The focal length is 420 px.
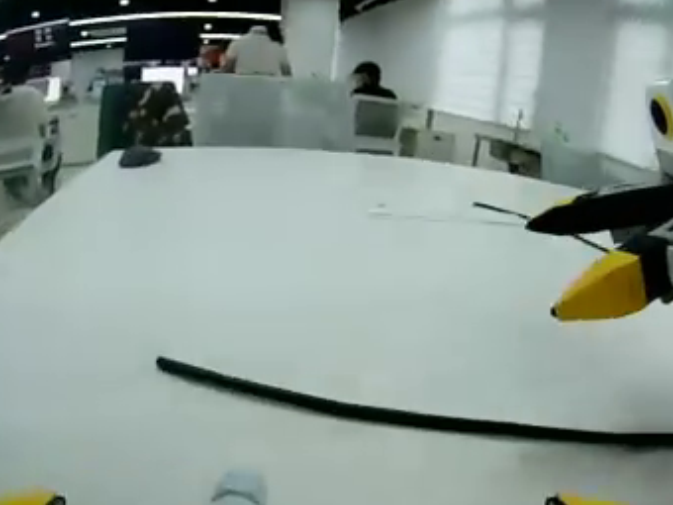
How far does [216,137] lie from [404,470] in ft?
3.566

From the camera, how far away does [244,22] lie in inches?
220.23

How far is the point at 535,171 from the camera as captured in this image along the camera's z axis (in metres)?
2.860

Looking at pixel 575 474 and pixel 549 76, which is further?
pixel 549 76

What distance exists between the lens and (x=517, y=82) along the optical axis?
126.37 inches

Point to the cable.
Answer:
[454, 422]

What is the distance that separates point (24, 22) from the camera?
4.258 metres

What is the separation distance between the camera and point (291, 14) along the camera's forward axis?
5158 mm

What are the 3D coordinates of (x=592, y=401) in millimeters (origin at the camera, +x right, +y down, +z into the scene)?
(174, 91, 228)

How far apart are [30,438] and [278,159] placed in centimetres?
82.0

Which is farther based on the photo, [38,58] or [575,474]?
[38,58]

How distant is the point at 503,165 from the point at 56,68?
3.933 meters

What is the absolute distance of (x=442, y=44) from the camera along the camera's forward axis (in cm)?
414.7

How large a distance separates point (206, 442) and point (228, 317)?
0.370 ft

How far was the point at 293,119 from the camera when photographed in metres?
1.159

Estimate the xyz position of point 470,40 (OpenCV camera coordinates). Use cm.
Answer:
(136.5, -218.1, 371.1)

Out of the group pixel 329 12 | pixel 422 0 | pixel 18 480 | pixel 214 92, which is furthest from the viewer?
pixel 329 12

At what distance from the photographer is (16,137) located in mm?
2098
